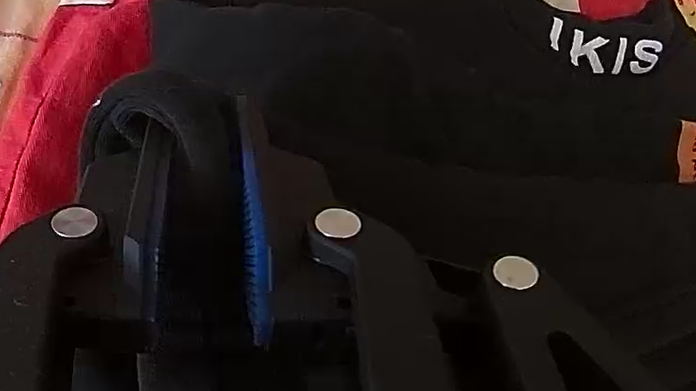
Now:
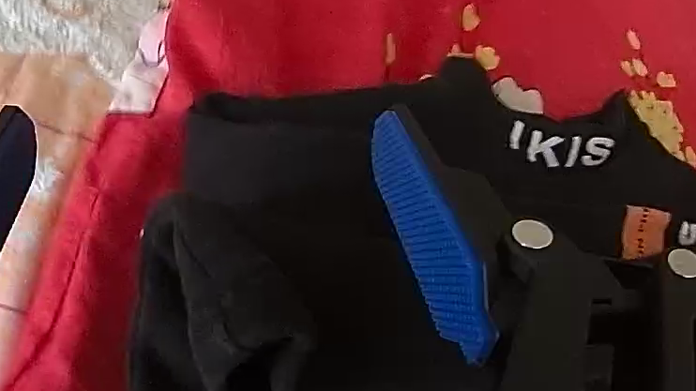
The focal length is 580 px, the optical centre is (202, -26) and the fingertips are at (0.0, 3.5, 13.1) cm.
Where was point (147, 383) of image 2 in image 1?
[98, 352]
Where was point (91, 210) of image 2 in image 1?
[31, 125]
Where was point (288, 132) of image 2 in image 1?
[277, 14]
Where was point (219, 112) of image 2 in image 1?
out of view
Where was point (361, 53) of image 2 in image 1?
out of view
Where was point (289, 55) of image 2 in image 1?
out of view
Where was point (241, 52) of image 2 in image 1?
out of view
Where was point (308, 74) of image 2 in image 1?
out of view
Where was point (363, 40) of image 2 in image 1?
out of view
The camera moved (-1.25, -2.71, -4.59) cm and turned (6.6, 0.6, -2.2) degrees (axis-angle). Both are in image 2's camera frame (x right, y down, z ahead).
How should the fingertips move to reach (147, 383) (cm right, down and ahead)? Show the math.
Match in image 1: (98, 352)
Lens distortion: too large to triangulate
Estimated depth ≈ 14.8 cm
Right of the camera ≈ -1.7 cm
Down from the camera ≈ 12.8 cm
Offset = (right, down, depth) − fingertips = (-1.7, 12.8, 14.8) − (0.0, 3.5, 13.1) = (-1.7, 9.3, 1.7) cm
Between the fingers? no
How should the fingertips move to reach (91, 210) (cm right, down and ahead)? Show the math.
Match in image 1: (31, 125)
Lens distortion: noticeable, but triangulation still works here
With the camera's turn undone = (31, 125) rotated by (-6.6, -0.6, 2.2) degrees = (11, 192)
Parallax in x = 11 − 91 = -80 px
Pixels from centre = 11 − 202 = -191 px
Depth = (focal length × move right − pixels from centre × move ahead) / parallax = (580 × (-1.25) − (-191) × (-4.59)) / (-80) = (-725 − 876.69) / (-80) = -1601.69 / (-80) = 20.0 cm
Right of the camera ≈ -4.1 cm
Down from the camera ≈ 8.8 cm
Offset = (right, down, depth) − fingertips = (-4.1, 8.8, 20.0) − (0.0, 3.5, 13.1) = (-4.1, 5.3, 6.9) cm
Between the fingers? no
